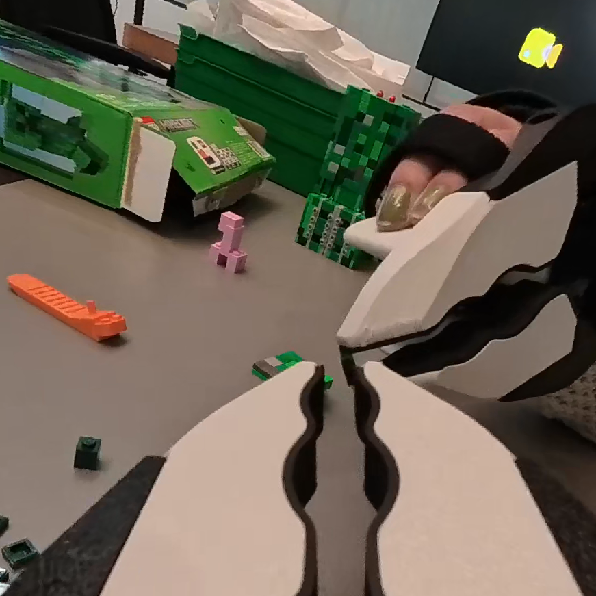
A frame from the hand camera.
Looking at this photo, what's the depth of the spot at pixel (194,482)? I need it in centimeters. 8.7
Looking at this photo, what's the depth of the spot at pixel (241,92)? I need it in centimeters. 76.1
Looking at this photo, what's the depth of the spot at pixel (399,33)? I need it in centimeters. 416.1
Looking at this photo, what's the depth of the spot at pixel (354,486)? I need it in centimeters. 24.8
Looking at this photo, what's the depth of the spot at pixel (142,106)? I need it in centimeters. 49.0
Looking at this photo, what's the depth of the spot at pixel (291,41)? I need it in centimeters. 71.3
